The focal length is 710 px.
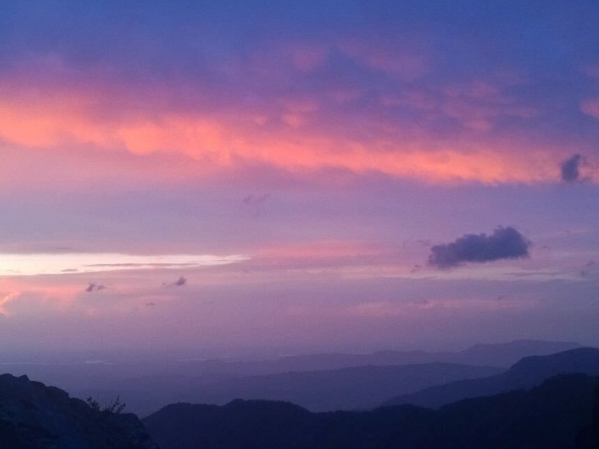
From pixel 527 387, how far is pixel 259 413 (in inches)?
1219

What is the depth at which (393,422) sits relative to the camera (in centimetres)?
4576

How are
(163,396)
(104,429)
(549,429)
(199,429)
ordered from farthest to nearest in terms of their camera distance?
(163,396)
(199,429)
(549,429)
(104,429)

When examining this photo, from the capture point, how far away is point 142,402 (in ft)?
212

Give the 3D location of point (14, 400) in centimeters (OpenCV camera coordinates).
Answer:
(-468, 290, 1148)

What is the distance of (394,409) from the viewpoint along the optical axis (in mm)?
48282

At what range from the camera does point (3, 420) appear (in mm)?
10758

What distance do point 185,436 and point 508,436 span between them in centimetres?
1898

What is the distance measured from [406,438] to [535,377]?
128 ft

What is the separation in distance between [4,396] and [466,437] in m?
34.0

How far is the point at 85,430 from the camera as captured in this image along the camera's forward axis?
12633mm

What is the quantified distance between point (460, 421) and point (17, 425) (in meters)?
36.2

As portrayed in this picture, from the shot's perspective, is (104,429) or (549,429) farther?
(549,429)

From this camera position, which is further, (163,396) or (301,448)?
(163,396)

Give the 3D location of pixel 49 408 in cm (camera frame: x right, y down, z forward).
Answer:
(-442, 325, 1238)

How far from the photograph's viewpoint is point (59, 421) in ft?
38.9

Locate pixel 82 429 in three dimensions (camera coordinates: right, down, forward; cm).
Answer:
(-387, 365, 1252)

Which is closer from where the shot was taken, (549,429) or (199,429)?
(549,429)

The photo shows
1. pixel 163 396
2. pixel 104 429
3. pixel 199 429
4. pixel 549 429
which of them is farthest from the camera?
pixel 163 396

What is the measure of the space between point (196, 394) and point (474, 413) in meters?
41.3

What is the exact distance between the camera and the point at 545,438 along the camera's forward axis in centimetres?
3734

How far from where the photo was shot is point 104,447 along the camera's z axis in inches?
495

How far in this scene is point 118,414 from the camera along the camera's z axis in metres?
14.5
